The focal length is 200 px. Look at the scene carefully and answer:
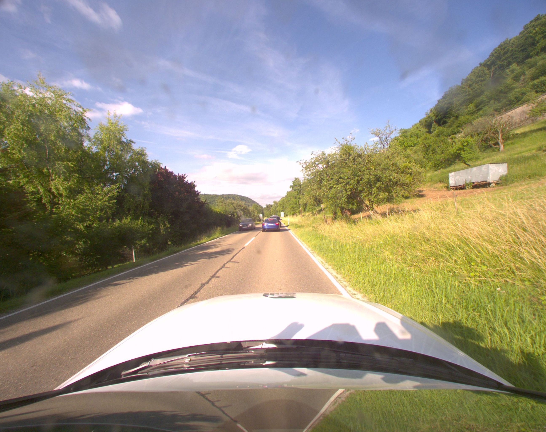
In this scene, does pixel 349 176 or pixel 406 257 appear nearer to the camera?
pixel 406 257

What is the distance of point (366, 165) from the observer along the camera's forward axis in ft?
45.5

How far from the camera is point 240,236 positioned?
1698cm

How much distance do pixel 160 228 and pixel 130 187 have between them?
3.70 m

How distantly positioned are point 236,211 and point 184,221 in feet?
68.6

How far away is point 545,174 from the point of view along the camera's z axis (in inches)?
767

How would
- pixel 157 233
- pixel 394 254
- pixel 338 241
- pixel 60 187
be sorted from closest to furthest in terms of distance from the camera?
pixel 394 254
pixel 338 241
pixel 60 187
pixel 157 233

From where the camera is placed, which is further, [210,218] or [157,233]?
[210,218]

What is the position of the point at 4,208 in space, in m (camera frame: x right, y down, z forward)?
(-8.03, -0.17, 6.03)

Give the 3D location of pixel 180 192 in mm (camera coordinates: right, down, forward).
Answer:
(-8624, -1988, 18288)

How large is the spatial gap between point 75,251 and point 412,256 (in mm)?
14551

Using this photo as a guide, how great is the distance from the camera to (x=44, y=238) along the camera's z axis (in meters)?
7.12

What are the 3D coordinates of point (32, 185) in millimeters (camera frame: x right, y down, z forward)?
(-12782, -1491, 10670)

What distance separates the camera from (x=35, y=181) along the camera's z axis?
12.1 meters

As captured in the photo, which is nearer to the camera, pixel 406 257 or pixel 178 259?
pixel 406 257

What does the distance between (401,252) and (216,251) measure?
715 cm

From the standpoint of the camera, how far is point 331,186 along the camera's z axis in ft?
44.7

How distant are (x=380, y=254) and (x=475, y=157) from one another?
41436 millimetres

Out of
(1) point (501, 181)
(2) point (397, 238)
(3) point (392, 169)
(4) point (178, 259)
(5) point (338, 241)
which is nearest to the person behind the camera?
(2) point (397, 238)

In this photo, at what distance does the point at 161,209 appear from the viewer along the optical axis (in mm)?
17215

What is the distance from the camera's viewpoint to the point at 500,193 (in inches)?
667

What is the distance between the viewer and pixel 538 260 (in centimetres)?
304

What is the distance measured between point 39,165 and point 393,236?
17.8m
